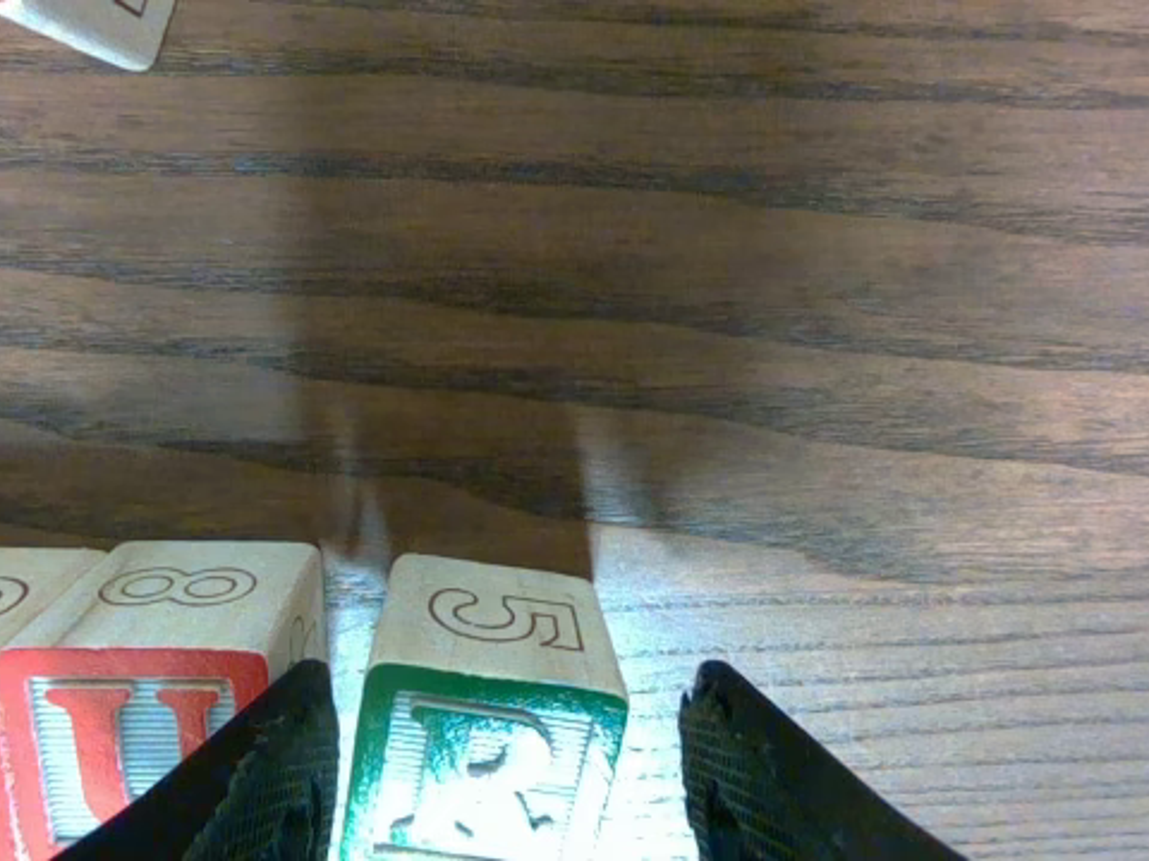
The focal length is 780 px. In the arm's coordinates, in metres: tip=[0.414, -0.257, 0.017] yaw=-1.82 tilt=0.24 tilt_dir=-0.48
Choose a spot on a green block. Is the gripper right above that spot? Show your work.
Green block: at (484, 752)
Where the gripper would land: (495, 706)
Gap right in the picture ≈ -0.002 m
Gap up in the picture ≈ -0.001 m
Picture right, in the arm's axes = (cos(yaw), sin(yaw)) = (cos(-1.82), sin(-1.82)) = (-0.247, -0.969)
Picture up, in the arm's axes = (-sin(yaw), cos(yaw)) = (0.969, -0.247)
Move = gap right × picture right + gap up × picture up = -0.002 × (-0.247, -0.969) + (-0.001) × (0.969, -0.247) = (0.000, 0.002) m
Target = tip + move = (0.414, -0.257) + (0.000, 0.002) = (0.414, -0.255) m
Distance to move = √(0.000² + 0.002²) = 0.002 m
Lined up (within 0.02 m)? 0.002 < 0.02, so yes
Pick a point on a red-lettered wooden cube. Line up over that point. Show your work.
Red-lettered wooden cube: at (166, 642)
Where the gripper would land: (495, 706)
Gap right in the picture ≈ -0.037 m
Gap up in the picture ≈ 0.011 m
Picture right, in the arm's axes = (cos(yaw), sin(yaw)) = (cos(-1.82), sin(-1.82)) = (-0.247, -0.969)
Picture up, in the arm's axes = (-sin(yaw), cos(yaw)) = (0.969, -0.247)
Move = gap right × picture right + gap up × picture up = -0.037 × (-0.247, -0.969) + 0.011 × (0.969, -0.247) = (0.020, 0.033) m
Target = tip + move = (0.414, -0.257) + (0.020, 0.033) = (0.434, -0.224) m
Distance to move = √(0.020² + 0.033²) = 0.039 m
Lined up before the move (within 0.02 m)? 0.039 ≥ 0.02, so no
